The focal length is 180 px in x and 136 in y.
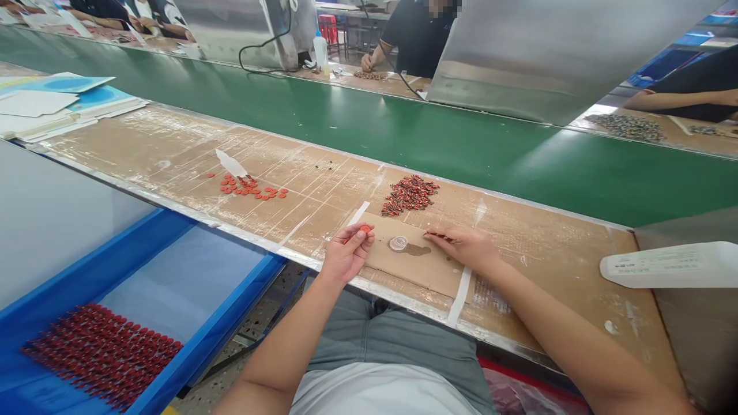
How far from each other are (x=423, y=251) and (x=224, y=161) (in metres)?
0.552

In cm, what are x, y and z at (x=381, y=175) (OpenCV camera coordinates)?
(5.0, -13.7, 51.6)

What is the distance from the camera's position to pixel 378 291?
33.8cm

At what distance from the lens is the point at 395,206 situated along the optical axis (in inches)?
17.78

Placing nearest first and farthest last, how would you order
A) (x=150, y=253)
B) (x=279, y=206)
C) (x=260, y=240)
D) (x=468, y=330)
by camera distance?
(x=468, y=330) → (x=260, y=240) → (x=279, y=206) → (x=150, y=253)

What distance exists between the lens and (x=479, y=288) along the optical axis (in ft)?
1.135

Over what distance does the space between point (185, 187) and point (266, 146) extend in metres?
0.276

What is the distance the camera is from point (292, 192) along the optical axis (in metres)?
0.476

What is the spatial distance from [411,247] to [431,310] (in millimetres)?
148

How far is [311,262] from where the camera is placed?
1.208 ft

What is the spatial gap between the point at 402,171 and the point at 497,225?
11.96 inches

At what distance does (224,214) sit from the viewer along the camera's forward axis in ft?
1.428

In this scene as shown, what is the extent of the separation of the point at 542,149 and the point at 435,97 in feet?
1.698

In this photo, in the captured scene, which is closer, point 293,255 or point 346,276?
point 346,276

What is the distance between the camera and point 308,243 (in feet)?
1.291

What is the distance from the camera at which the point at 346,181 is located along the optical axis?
503mm

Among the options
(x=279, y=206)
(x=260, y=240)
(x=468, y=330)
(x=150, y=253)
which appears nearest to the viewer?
(x=468, y=330)

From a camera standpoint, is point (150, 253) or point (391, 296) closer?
point (391, 296)

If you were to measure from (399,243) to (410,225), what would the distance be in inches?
3.27

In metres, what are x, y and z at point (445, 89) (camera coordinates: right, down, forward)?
(0.346, -0.687, 0.761)

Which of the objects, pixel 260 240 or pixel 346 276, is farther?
pixel 260 240

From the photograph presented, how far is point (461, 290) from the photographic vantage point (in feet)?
1.102

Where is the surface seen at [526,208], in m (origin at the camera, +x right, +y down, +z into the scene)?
(0.425, -0.012, 0.471)
